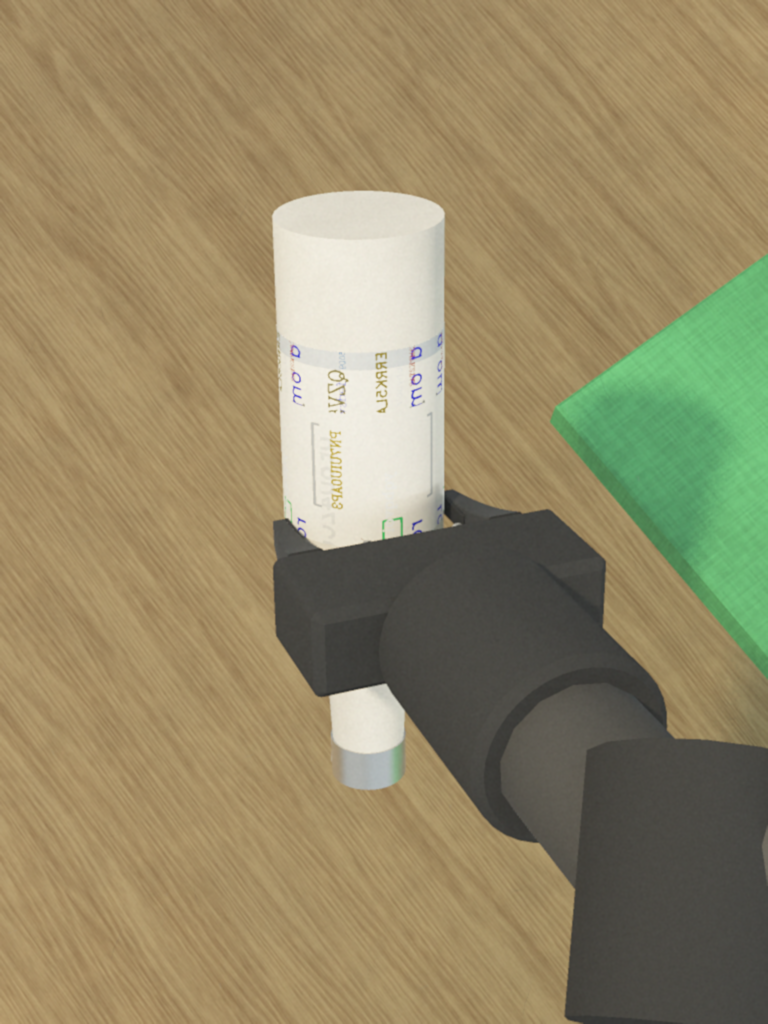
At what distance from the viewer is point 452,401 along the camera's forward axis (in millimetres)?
2038

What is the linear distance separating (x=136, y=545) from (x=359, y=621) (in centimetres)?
142.6

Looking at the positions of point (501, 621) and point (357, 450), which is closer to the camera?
point (501, 621)

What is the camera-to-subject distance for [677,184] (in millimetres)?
2143

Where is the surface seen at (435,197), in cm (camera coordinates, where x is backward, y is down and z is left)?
(-212.2, -38.0, -6.2)

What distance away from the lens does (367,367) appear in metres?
0.605

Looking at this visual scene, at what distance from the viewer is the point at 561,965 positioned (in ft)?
6.037

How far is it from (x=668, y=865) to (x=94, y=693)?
1532 millimetres

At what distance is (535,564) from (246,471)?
1.446 meters

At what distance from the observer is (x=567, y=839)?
469 millimetres

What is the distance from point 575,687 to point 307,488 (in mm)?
166

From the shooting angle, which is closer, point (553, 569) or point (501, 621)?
point (501, 621)

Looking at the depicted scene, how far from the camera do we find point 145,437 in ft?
6.581

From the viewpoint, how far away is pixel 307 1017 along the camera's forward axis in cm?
181.1

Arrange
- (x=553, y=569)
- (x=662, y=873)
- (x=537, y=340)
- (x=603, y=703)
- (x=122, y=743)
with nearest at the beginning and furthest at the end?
(x=662, y=873)
(x=603, y=703)
(x=553, y=569)
(x=122, y=743)
(x=537, y=340)

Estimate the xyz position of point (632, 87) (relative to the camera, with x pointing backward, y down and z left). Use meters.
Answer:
(-2.184, -0.528, -0.309)

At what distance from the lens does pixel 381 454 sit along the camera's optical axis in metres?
0.620

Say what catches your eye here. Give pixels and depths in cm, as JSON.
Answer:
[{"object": "bottle", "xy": [361, 405], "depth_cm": 61.1}]
